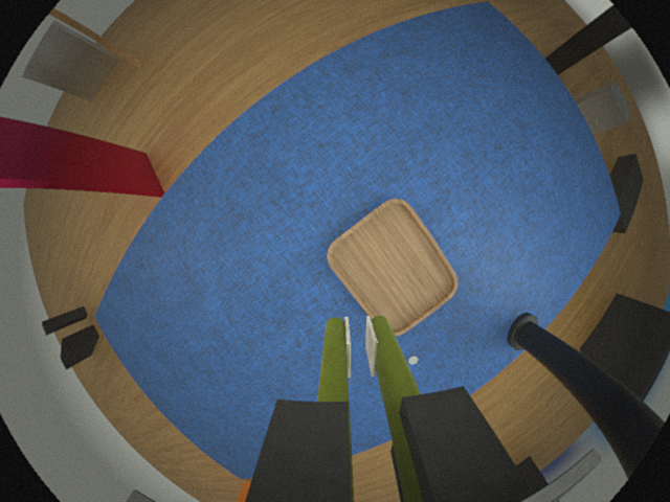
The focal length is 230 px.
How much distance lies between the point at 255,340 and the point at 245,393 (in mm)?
167

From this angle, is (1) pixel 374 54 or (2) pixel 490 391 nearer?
(1) pixel 374 54

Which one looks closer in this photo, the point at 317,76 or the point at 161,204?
the point at 317,76

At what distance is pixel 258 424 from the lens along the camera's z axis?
18.15 inches

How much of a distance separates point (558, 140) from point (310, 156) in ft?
2.00

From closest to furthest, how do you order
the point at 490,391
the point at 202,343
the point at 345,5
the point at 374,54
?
1. the point at 374,54
2. the point at 202,343
3. the point at 345,5
4. the point at 490,391

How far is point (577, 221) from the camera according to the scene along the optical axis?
352 millimetres

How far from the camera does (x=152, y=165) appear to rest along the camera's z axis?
106.5cm

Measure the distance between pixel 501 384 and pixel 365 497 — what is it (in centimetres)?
173.7

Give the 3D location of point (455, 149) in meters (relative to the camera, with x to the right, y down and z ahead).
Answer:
(0.225, -0.190, 0.362)

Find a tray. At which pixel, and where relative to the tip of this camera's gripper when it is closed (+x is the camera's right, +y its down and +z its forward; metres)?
[394, 266], offset (0.088, -0.025, 0.253)

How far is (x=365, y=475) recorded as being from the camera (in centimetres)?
125.9

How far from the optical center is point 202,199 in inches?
15.77

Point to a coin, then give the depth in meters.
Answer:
[412, 360], 0.411 meters

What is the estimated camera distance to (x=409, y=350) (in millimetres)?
411

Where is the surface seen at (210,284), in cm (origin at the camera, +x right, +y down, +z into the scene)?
(-25.2, 6.9, 42.0)

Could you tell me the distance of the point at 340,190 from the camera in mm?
385

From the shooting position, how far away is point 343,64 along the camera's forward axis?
1.159ft

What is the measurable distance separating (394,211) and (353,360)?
29.2 cm
